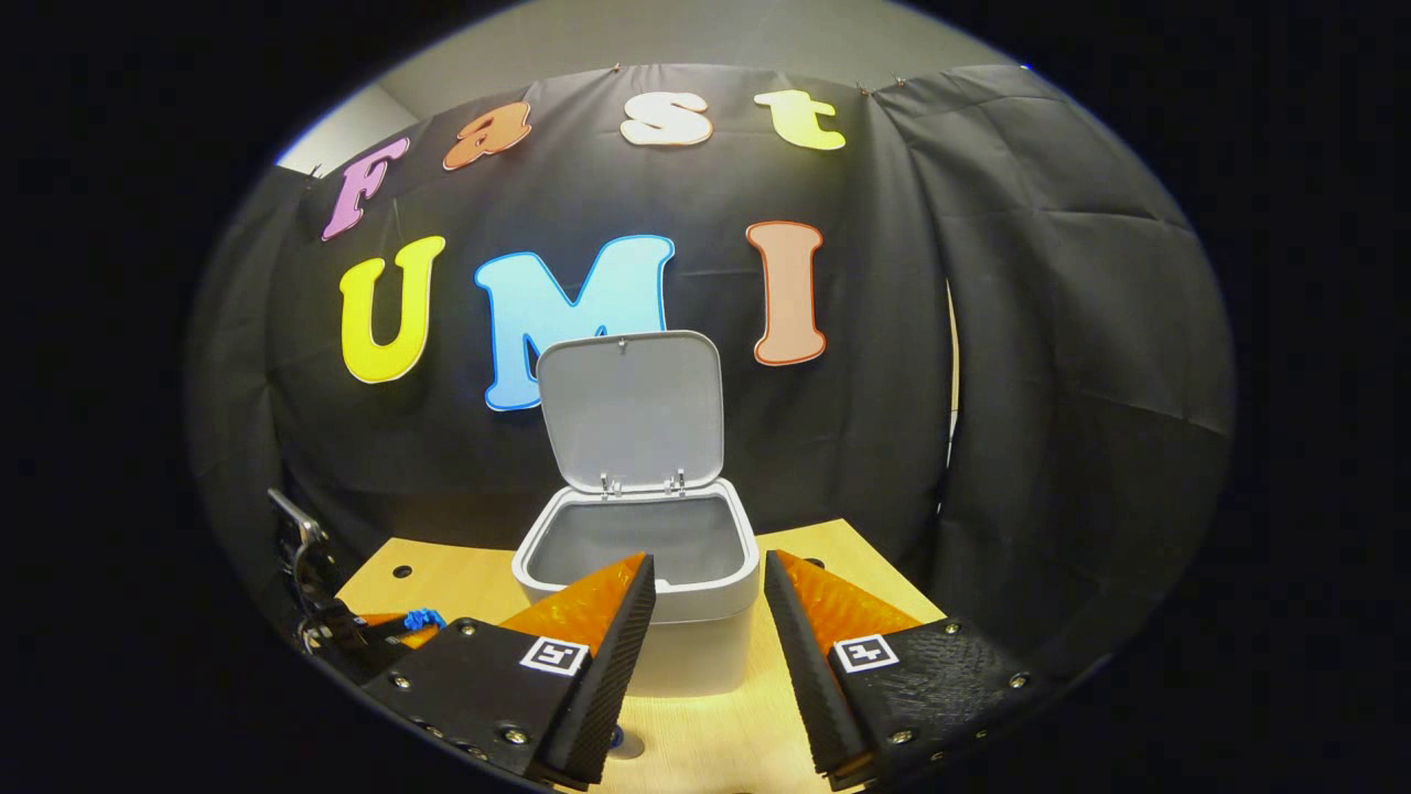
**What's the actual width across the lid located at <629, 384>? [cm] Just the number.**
18.3

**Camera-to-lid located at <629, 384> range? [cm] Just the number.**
33.4

